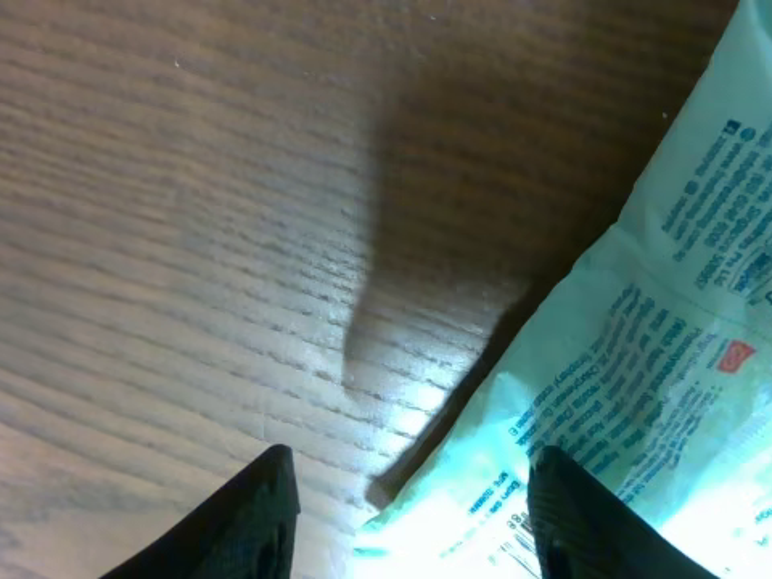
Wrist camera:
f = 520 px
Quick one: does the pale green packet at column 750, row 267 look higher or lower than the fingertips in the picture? higher
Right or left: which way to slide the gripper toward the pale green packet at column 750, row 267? right
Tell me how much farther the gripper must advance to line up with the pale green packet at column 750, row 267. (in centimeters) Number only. 0.9
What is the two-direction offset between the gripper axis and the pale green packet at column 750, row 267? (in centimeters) right by 5.8, up by 3.7
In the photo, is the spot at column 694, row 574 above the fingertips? no
